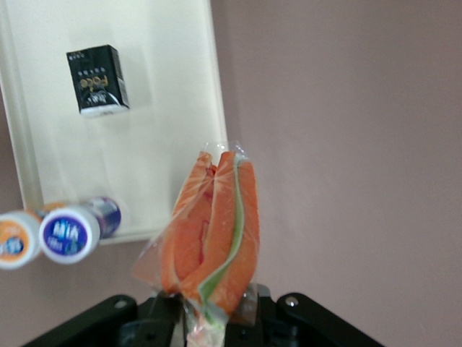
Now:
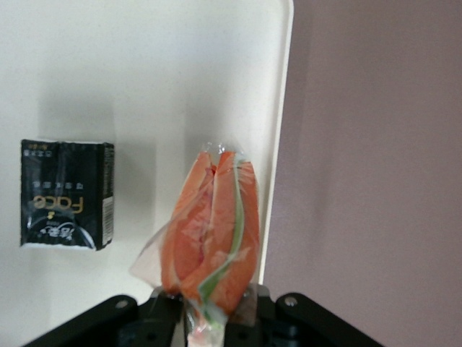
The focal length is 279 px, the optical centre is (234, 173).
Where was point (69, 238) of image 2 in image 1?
[104, 100]
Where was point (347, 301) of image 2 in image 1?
[285, 118]
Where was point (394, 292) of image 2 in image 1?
[315, 106]
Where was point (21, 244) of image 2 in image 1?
[79, 110]
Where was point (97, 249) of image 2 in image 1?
[121, 105]
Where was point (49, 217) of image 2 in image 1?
[90, 90]
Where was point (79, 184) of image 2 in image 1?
[102, 68]
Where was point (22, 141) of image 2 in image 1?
[66, 53]
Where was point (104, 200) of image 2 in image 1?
[118, 78]
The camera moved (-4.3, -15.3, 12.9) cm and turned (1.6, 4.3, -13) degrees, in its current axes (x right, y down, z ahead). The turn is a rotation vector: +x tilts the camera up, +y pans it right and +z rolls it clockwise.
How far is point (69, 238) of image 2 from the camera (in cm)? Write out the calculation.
Match in image 1: (104, 100)
Lens distortion: small
Corrected for the turn = (104, 100) rotated by (-1.6, -4.3, 13) degrees = (99, 75)
Parallax in y = 75 − 238 = -163 px
Pixels from centre = 75 − 173 = -98 px
Depth = (focal length × move down − pixels from centre × move ahead) ÷ parallax = (279 × (-15.3) − (-98) × 12.9) ÷ (-163) = (-4268.7 − (-1264.2)) ÷ (-163) = -3004.5 ÷ (-163) = 18.4 cm
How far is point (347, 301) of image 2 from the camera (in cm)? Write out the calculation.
Match in image 1: (285, 118)
Lens distortion: small
Corrected for the turn = (285, 118) rotated by (-1.6, -4.3, 13) degrees = (274, 137)
Parallax in y = 137 − 301 = -164 px
Pixels from centre = 137 − 173 = -36 px
Depth = (focal length × move down − pixels from centre × move ahead) ÷ parallax = (279 × (-15.3) − (-36) × 12.9) ÷ (-164) = (-4268.7 − (-464.4)) ÷ (-164) = -3804.3 ÷ (-164) = 23.2 cm
